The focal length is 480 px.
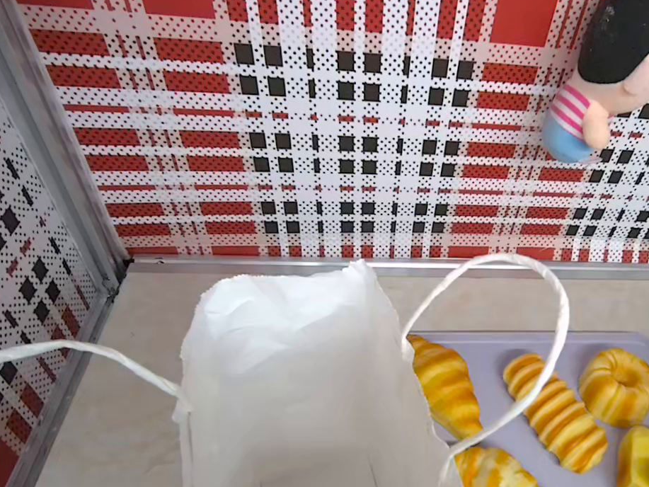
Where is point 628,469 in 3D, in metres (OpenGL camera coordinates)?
(0.314, -0.219, -0.421)

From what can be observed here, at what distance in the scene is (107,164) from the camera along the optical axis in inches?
26.93

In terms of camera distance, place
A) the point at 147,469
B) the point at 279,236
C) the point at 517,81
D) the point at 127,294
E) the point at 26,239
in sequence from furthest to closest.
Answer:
1. the point at 279,236
2. the point at 127,294
3. the point at 26,239
4. the point at 517,81
5. the point at 147,469

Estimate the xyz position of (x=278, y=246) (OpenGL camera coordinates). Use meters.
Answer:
(-0.061, -0.008, -0.771)

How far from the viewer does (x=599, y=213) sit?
69.3 centimetres

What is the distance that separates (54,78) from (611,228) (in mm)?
765

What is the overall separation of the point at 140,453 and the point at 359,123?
0.430 meters

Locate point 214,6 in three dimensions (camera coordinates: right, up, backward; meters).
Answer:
(-0.103, 0.223, -0.551)

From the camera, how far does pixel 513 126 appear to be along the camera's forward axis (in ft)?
2.000

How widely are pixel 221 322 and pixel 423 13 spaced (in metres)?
0.388

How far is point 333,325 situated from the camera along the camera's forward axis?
0.365 metres

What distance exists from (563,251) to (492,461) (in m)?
0.435

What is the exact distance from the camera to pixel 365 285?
32.7 cm

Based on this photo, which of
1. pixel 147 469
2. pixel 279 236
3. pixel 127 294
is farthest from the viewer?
pixel 279 236

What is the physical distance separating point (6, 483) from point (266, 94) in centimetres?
48.5

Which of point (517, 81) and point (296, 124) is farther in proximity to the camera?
point (296, 124)

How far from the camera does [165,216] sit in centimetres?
73.8

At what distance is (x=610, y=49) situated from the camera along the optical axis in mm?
429

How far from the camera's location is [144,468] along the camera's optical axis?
0.519 m

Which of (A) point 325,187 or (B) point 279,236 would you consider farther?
(B) point 279,236

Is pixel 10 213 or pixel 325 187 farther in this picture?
pixel 325 187

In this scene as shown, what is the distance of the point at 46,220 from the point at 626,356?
0.723 meters

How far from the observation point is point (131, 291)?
0.708m
